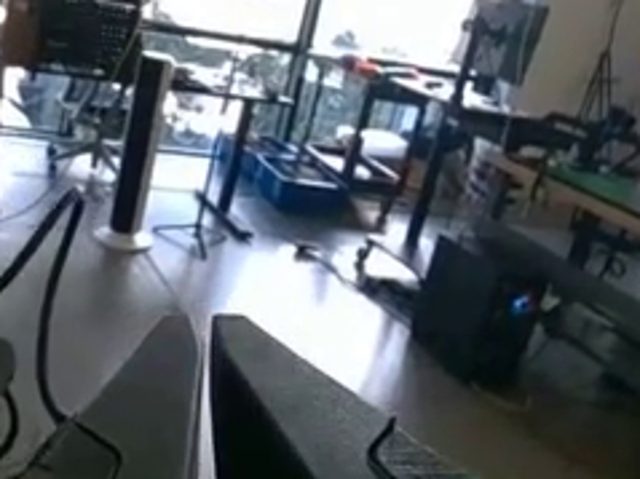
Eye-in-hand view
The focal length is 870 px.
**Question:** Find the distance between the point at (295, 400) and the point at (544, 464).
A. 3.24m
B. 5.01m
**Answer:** A

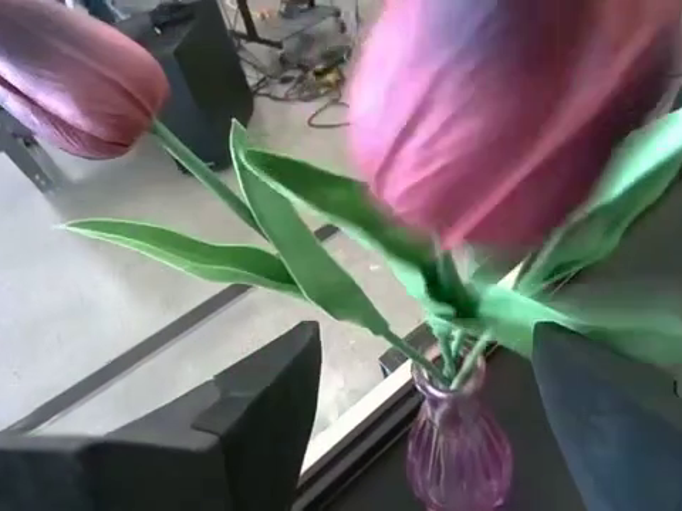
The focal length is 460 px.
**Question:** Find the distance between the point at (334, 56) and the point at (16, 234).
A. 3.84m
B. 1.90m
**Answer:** B

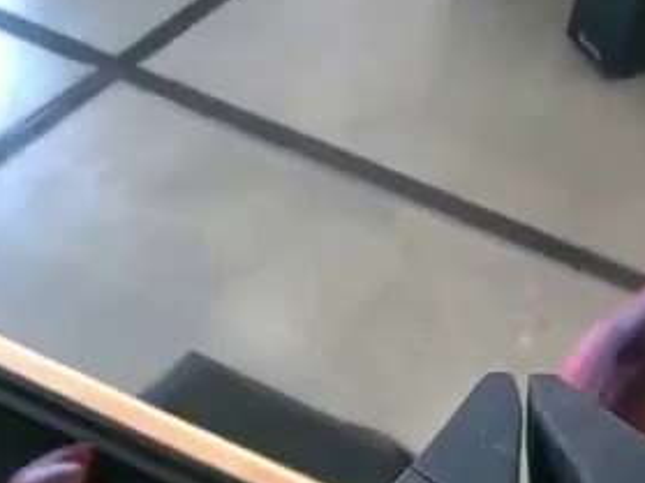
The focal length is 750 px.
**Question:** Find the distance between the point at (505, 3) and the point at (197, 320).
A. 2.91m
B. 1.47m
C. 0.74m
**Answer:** B

